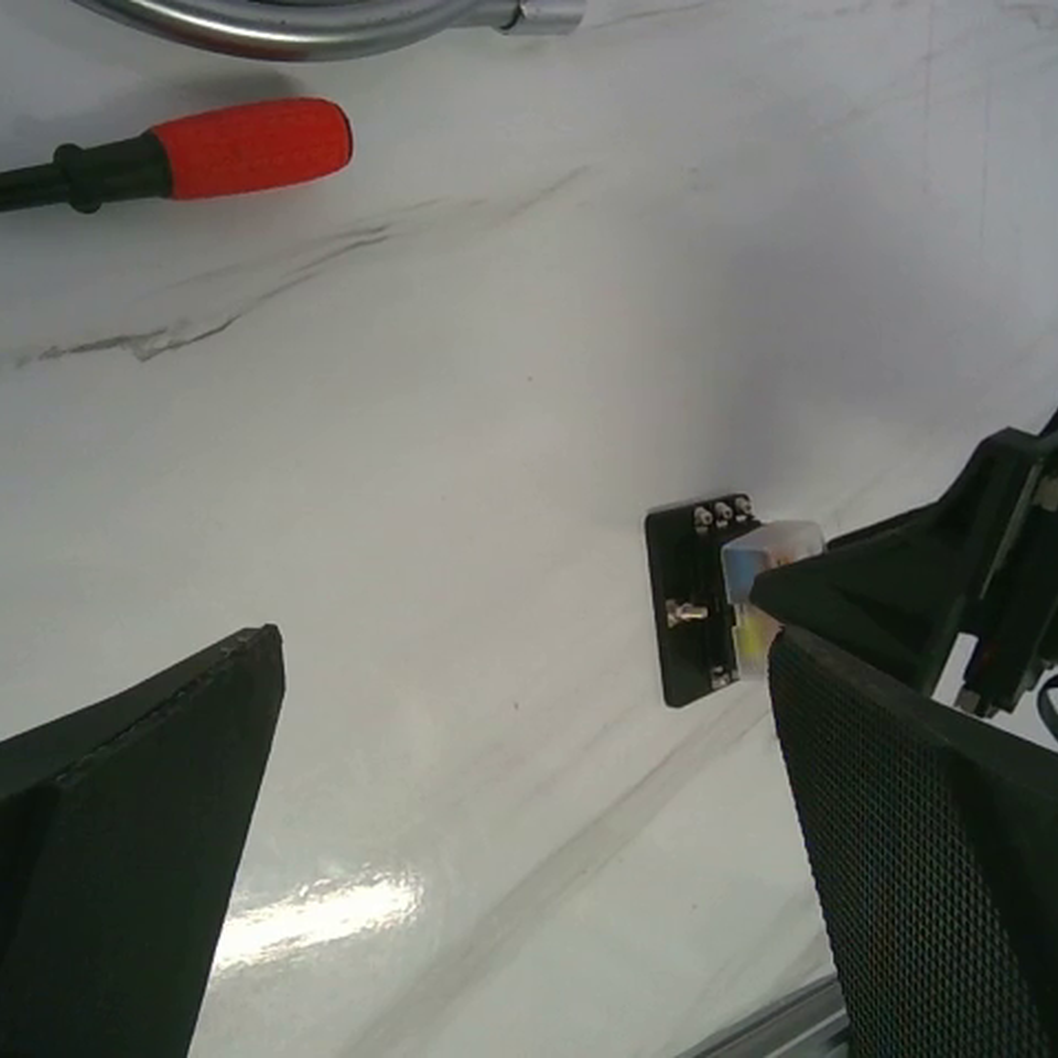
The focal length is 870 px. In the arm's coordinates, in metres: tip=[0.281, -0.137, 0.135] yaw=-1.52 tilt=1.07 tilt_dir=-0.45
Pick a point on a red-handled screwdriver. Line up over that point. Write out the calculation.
Red-handled screwdriver: pixel (283, 142)
Spot straight below the gripper: (207, 597)
Gap right in the picture: about 0.011 m
Gap up in the picture: about 0.127 m
Picture right, in the arm's axes = (cos(yaw), sin(yaw)) = (cos(-1.52), sin(-1.52)) = (0.051, -0.999)
Picture up, in the arm's axes = (-sin(yaw), cos(yaw)) = (0.999, 0.051)
Move = gap right * picture right + gap up * picture up = 0.011 * (0.051, -0.999) + 0.127 * (0.999, 0.051) = (0.127, -0.005) m
Goal = tip + move = (0.281, -0.137) + (0.127, -0.005) = (0.408, -0.142) m
Length of the move = sqrt(0.127^2 + (-0.005)^2) = 0.127 m
Lined up before the move (within 0.02 m)? 0.127 >= 0.02, so no
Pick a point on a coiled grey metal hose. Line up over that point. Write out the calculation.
Coiled grey metal hose: pixel (292, 31)
Spot straight below the gripper: (207, 597)
Gap right in the picture: about 0.014 m
Gap up in the picture: about 0.157 m
Picture right, in the arm's axes = (cos(yaw), sin(yaw)) = (cos(-1.52), sin(-1.52)) = (0.051, -0.999)
Picture up, in the arm's axes = (-sin(yaw), cos(yaw)) = (0.999, 0.051)
Move = gap right * picture right + gap up * picture up = 0.014 * (0.051, -0.999) + 0.157 * (0.999, 0.051) = (0.158, -0.006) m
Goal = tip + move = (0.281, -0.137) + (0.158, -0.006) = (0.439, -0.143) m
Length of the move = sqrt(0.158^2 + (-0.006)^2) = 0.158 m
Lined up before the move (within 0.02 m)? 0.158 >= 0.02, so no
